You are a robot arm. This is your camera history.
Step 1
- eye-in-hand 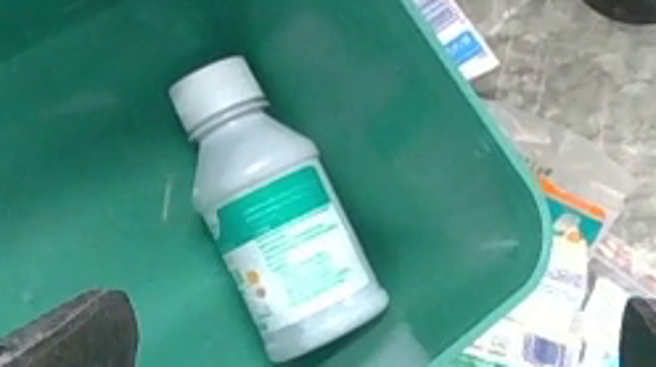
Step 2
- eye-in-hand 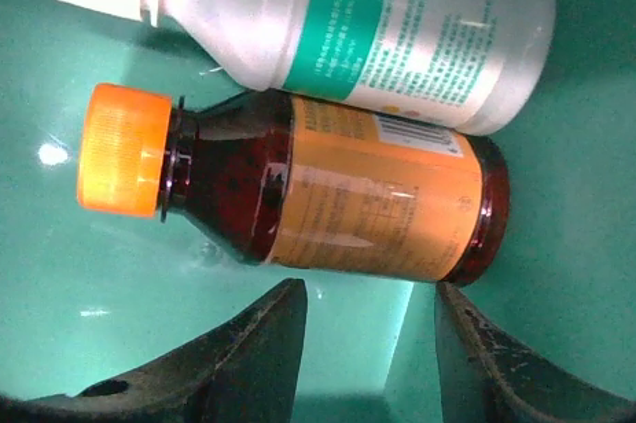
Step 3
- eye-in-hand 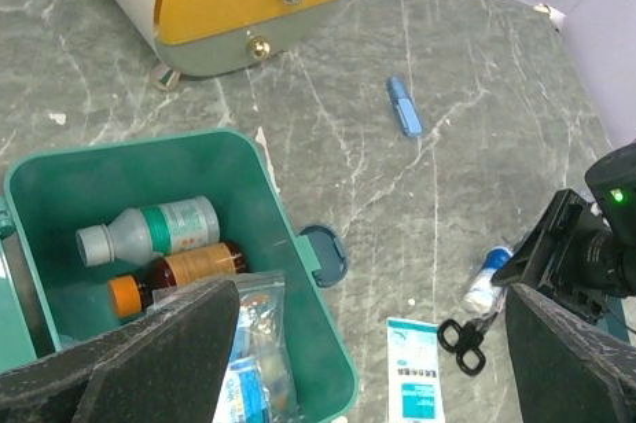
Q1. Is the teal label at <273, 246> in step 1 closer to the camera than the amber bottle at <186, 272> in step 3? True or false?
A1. True

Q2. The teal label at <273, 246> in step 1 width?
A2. 39 mm

